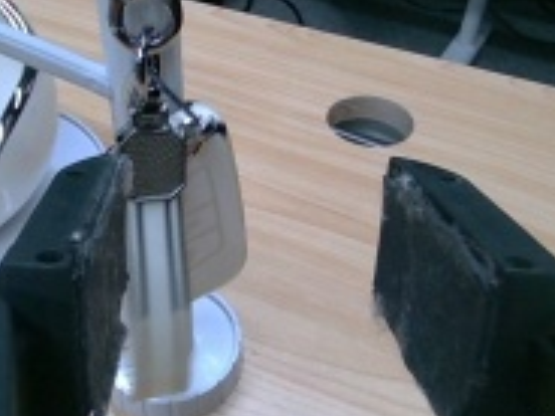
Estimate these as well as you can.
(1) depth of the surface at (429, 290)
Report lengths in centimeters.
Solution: 9 cm
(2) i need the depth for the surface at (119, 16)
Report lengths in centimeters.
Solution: 14 cm
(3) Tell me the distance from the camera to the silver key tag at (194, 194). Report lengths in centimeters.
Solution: 17 cm
